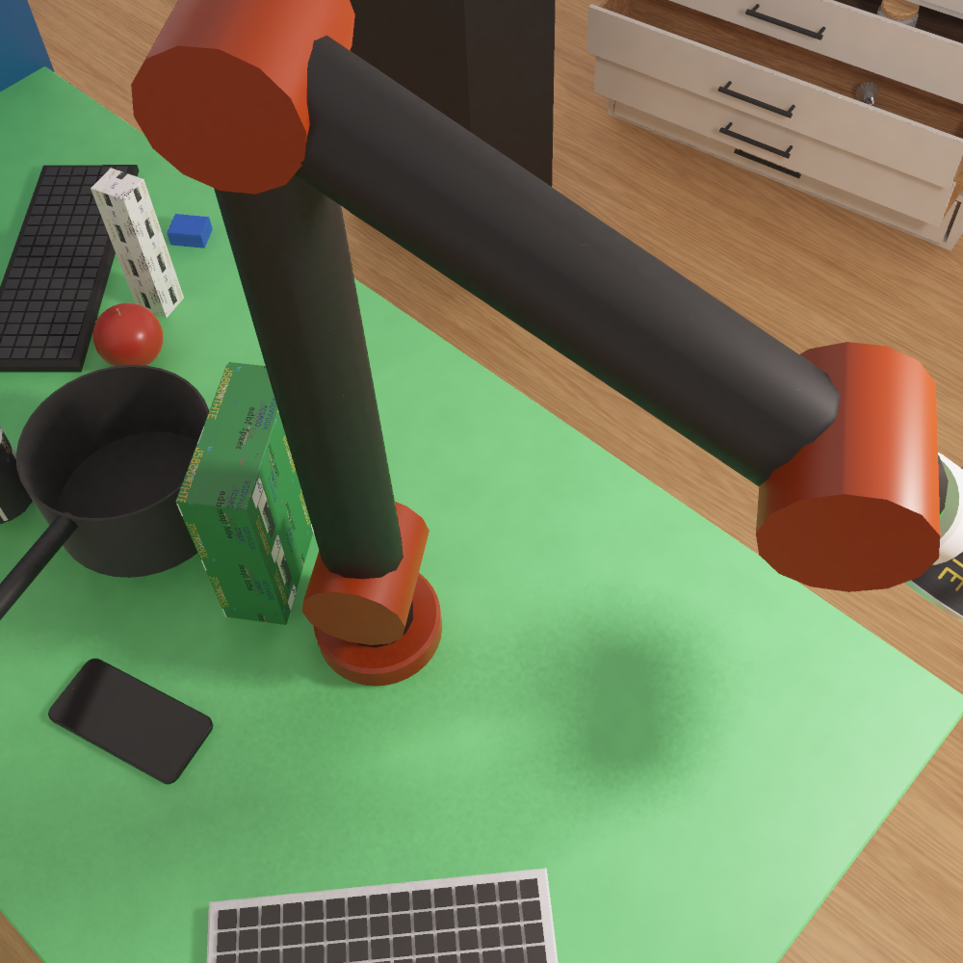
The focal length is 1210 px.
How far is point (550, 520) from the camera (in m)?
1.30
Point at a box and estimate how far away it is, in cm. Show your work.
Location: (138, 241)
Edges: (111, 168), (167, 316)
Span in the image = √((167 − 111)² + (316 − 168)²) = 158 px
Physical span ≈ 19.7 cm
Distance from the camera = focal length × physical span / span in the image = 1210 × 19.7 / 158 = 150.9 cm
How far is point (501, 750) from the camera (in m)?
1.15
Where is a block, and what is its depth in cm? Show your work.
Location: (190, 230)
Edges: (169, 228), (210, 232)
Span in the image = √((210 − 169)² + (232 − 228)²) = 41 px
Physical span ≈ 5.2 cm
Distance from the camera = focal length × physical span / span in the image = 1210 × 5.2 / 41 = 153.5 cm
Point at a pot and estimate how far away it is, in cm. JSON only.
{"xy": [110, 471], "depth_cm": 135.4}
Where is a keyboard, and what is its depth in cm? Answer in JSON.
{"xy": [56, 273], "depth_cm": 151.8}
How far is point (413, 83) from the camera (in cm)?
236.0
